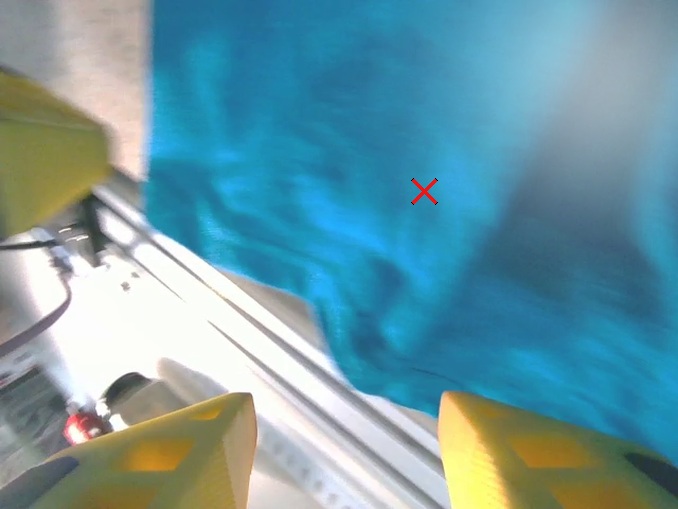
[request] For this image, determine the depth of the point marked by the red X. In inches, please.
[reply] approximately 4.3 in
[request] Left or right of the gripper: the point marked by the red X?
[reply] right
